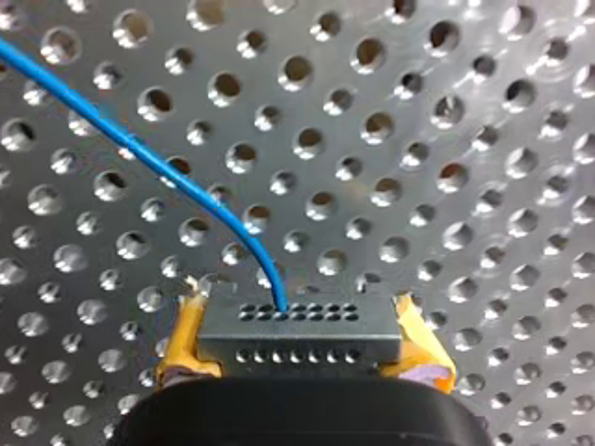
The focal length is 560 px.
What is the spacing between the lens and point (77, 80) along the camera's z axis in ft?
0.504

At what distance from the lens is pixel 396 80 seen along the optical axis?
15.8 cm

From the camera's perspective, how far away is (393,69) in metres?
0.157

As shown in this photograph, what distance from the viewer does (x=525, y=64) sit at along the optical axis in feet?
0.520

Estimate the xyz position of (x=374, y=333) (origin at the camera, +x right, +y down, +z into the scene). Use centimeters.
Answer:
(1.6, 2.2, 11.3)

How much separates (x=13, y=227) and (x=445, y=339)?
0.145 m

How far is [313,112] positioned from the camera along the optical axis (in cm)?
16.0

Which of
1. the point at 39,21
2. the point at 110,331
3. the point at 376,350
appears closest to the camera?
the point at 376,350

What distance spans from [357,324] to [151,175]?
8.2 centimetres

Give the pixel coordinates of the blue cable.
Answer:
(121,140)

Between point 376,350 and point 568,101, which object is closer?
point 376,350

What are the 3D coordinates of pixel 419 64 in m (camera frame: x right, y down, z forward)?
(0.034, -0.044, 0.157)

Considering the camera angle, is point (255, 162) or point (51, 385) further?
point (51, 385)

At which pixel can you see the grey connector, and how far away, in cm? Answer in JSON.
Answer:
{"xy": [300, 350], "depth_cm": 11.3}

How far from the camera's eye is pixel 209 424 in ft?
0.246

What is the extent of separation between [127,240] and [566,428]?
0.176 metres

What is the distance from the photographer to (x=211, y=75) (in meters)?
0.155

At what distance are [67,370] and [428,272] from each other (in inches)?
5.05

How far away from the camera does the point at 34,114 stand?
0.156 meters
